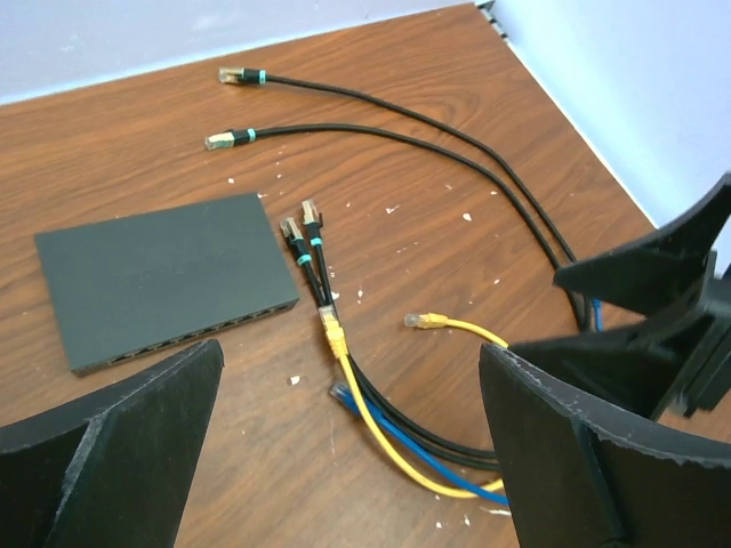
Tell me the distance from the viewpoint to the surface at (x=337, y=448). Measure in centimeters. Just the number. 34.2
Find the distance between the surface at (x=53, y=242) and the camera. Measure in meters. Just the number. 0.302
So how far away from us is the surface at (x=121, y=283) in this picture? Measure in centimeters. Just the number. 30.7
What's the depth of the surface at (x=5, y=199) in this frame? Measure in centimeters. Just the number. 32.3
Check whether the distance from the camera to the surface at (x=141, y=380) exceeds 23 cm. No.
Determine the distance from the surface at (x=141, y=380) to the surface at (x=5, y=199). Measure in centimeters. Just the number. 31.9
